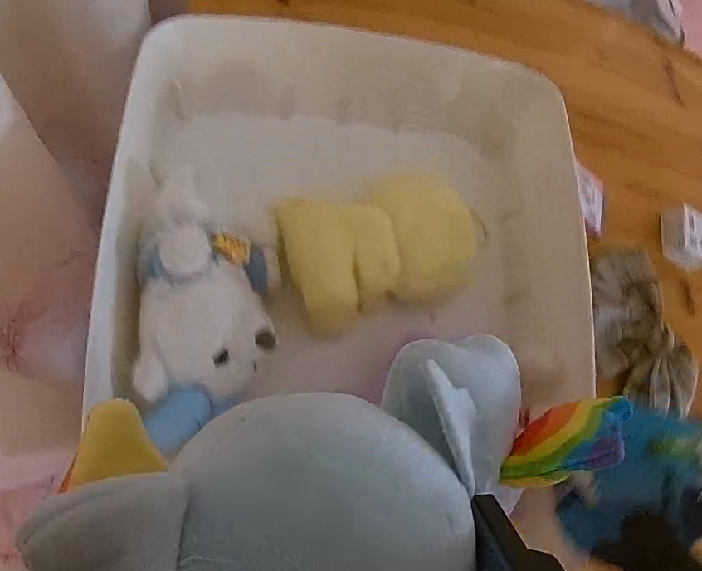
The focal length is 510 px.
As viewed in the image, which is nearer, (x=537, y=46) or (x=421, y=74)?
(x=421, y=74)

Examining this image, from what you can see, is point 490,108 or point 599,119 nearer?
point 490,108

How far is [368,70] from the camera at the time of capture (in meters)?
0.278

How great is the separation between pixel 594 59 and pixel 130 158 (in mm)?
437

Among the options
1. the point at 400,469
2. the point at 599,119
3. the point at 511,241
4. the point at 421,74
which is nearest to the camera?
the point at 400,469

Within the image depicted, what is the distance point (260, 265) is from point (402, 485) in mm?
205

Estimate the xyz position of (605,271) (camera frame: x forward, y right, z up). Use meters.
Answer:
(0.343, 0.187, 0.016)

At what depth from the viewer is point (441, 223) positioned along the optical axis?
31.4 centimetres

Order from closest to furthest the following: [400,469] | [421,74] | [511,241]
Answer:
[400,469], [421,74], [511,241]

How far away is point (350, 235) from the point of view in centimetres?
29.2

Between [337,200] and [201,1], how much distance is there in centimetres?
21.1

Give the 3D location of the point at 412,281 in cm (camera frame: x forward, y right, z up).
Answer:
(29.9, 3.6, 0.3)

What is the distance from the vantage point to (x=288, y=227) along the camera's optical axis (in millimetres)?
292

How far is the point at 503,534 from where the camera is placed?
0.304 feet

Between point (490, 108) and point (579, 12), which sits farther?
point (579, 12)

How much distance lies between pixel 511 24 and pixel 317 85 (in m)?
0.246

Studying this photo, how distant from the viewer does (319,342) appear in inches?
11.43

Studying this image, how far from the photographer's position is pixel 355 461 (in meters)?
0.095

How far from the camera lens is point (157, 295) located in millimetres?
222

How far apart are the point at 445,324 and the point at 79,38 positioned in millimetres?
298

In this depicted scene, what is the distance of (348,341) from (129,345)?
12.6 cm

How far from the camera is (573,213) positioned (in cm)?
27.6

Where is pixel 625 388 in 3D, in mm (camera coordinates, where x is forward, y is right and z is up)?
(333, 205, -69)
